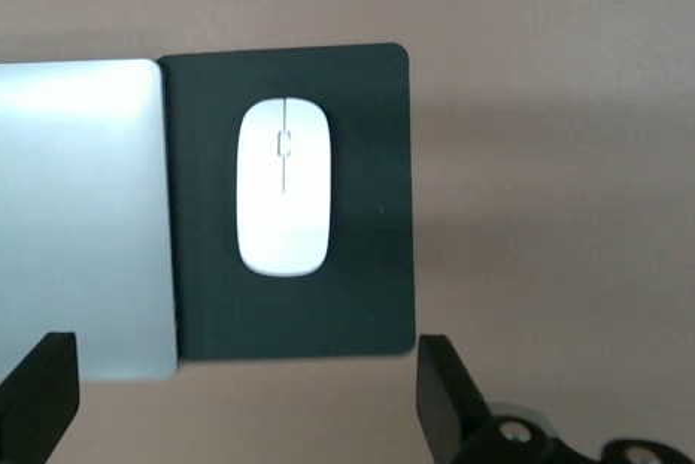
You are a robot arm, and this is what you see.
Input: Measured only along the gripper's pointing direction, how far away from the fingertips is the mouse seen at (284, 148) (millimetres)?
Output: 203
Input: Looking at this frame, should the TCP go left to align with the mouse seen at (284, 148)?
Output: Nope
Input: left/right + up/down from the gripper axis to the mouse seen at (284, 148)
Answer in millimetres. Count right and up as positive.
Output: 10, 45
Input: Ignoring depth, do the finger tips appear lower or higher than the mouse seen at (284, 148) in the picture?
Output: Lower
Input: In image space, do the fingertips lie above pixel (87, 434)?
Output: Yep
